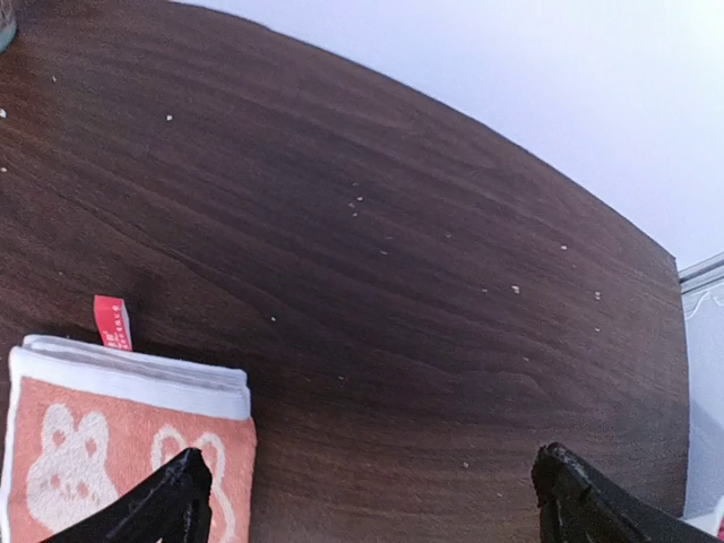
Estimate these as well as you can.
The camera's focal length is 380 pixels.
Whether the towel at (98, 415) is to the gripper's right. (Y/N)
N.
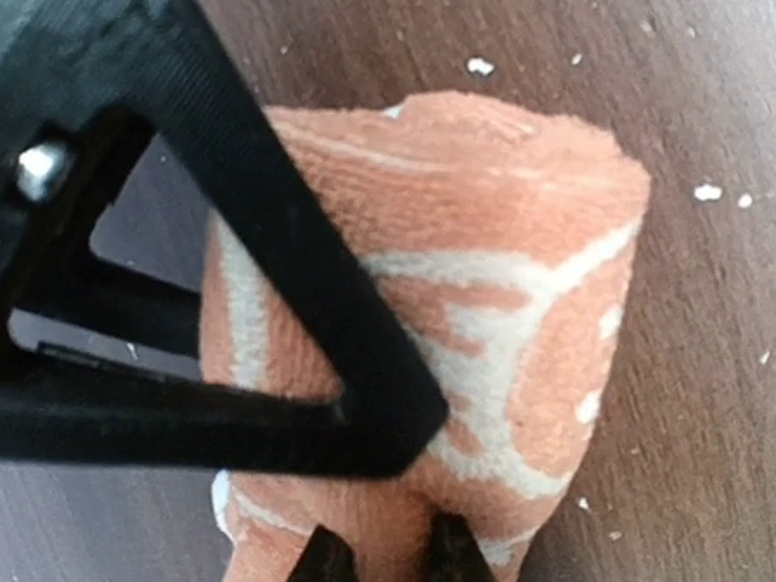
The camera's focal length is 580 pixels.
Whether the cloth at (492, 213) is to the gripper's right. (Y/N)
Y.
